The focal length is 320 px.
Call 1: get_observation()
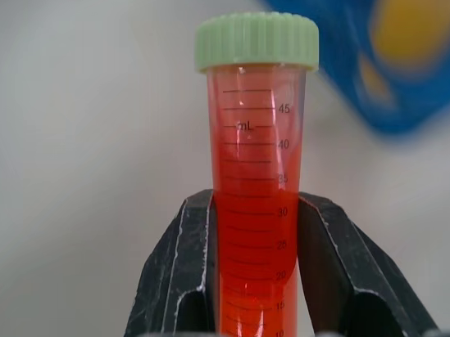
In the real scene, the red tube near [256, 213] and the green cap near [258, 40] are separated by 4.3 centimetres, point to point.
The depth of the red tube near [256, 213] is 8.5 centimetres.
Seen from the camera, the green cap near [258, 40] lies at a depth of 7.5 centimetres.
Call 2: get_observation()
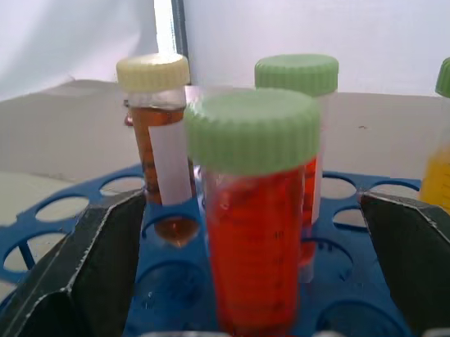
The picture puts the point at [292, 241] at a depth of 9.5 centimetres.
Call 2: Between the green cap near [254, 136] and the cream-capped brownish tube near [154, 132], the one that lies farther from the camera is the cream-capped brownish tube.
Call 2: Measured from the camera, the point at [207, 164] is 8.1 centimetres away.
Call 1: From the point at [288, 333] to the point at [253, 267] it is 2.9 centimetres.
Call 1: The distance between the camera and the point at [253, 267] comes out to 8.9 centimetres.
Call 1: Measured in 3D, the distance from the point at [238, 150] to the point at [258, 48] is 2.5 centimetres.
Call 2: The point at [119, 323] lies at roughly 7.2 centimetres from the camera.
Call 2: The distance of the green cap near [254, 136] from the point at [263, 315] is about 5.9 centimetres.
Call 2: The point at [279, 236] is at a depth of 9.1 centimetres.
